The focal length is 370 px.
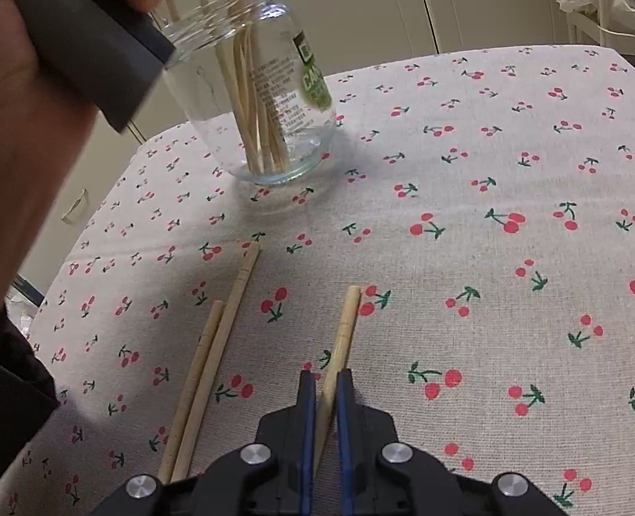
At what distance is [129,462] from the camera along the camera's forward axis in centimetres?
13.4

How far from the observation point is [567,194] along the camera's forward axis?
14.1 cm

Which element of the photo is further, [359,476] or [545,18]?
[545,18]

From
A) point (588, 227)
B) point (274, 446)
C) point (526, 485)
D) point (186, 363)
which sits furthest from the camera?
point (186, 363)

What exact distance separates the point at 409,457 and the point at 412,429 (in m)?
0.037

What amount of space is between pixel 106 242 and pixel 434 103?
27.7 cm

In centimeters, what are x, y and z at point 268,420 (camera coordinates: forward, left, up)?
(9.2, 1.4, -4.3)

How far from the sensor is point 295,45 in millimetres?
174

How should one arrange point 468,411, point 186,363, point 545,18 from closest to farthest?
point 468,411
point 186,363
point 545,18

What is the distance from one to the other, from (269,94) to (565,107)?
0.588 feet

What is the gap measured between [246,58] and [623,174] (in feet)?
0.652

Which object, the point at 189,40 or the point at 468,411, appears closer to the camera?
the point at 468,411

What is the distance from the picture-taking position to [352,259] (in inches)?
6.48

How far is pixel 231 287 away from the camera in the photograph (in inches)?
7.20

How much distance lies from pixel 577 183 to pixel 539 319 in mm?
79

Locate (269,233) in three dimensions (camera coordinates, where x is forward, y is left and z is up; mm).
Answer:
(200, 26, 14)

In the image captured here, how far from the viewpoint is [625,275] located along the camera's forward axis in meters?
0.106

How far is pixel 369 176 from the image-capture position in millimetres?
200

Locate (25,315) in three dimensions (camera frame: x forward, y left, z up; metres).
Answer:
(0.573, 0.602, -0.100)

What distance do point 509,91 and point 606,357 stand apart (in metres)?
0.190

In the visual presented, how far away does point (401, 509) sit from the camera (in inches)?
2.40

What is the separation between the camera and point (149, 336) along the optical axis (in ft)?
0.602

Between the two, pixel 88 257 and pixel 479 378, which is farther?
pixel 88 257
